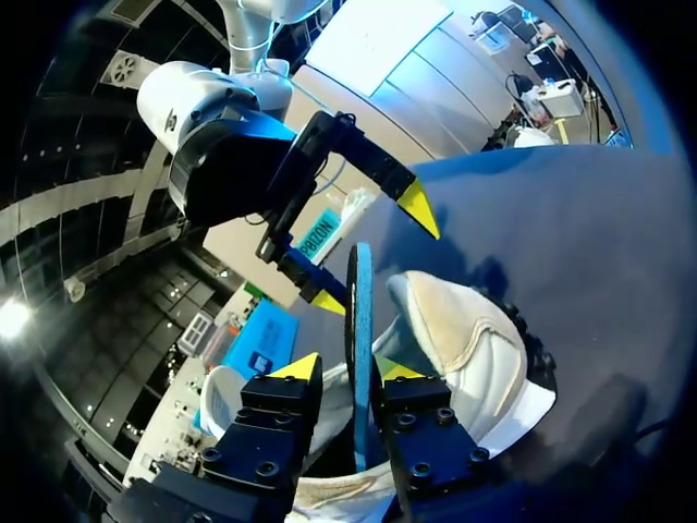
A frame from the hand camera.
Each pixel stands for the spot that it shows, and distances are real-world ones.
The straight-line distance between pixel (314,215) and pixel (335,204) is 0.26 m.
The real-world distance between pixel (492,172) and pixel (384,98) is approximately 1.89 m.
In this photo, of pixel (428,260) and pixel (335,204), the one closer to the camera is pixel (428,260).
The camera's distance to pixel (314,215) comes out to 2.20 m.
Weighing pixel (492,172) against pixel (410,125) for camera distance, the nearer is pixel (492,172).
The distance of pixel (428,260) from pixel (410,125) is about 1.95 m.
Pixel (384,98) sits 1.62 m from the camera.
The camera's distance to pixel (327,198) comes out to 2.10 m.
